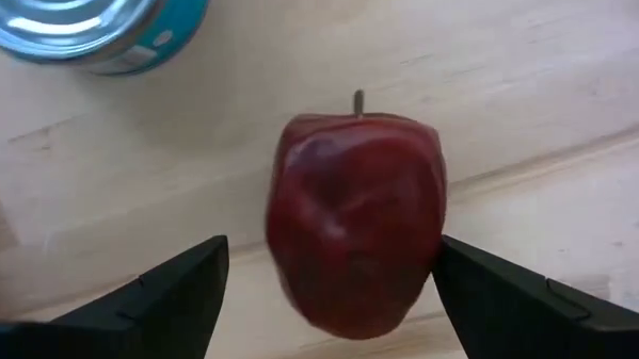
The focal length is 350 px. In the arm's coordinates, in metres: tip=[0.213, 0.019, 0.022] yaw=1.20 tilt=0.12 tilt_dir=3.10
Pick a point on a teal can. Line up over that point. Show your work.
Teal can: pixel (83, 23)
Where the gripper would land: (332, 247)
Offset right in the image ≈ -0.076 m
Offset up in the image ≈ 0.068 m
Image right, in the arm's axes = (cos(yaw), sin(yaw)) = (cos(1.20), sin(1.20)) = (0.362, 0.932)
Image up, in the arm's axes = (-sin(yaw), cos(yaw)) = (-0.932, 0.362)
Move = offset right × image right + offset up × image up = -0.076 × (0.362, 0.932) + 0.068 × (-0.932, 0.362) = (-0.091, -0.046) m
Target = tip + move = (0.213, 0.019) + (-0.091, -0.046) = (0.122, -0.027) m
Distance to move = √((-0.091)² + (-0.046)²) = 0.102 m
Lined up to begin with (within 0.02 m)? 0.102 ≥ 0.02, so no
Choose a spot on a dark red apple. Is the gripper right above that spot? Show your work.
Dark red apple: pixel (356, 223)
Where the gripper would land: (332, 247)
Offset right in the image ≈ 0.005 m
Offset up in the image ≈ 0.014 m
Image right, in the arm's axes = (cos(yaw), sin(yaw)) = (cos(1.20), sin(1.20)) = (0.362, 0.932)
Image up, in the arm's axes = (-sin(yaw), cos(yaw)) = (-0.932, 0.362)
Move = offset right × image right + offset up × image up = 0.005 × (0.362, 0.932) + 0.014 × (-0.932, 0.362) = (-0.011, 0.010) m
Target = tip + move = (0.213, 0.019) + (-0.011, 0.010) = (0.202, 0.029) m
Distance to move = √((-0.011)² + 0.010²) = 0.015 m
Lined up (within 0.02 m)? 0.015 < 0.02, so yes
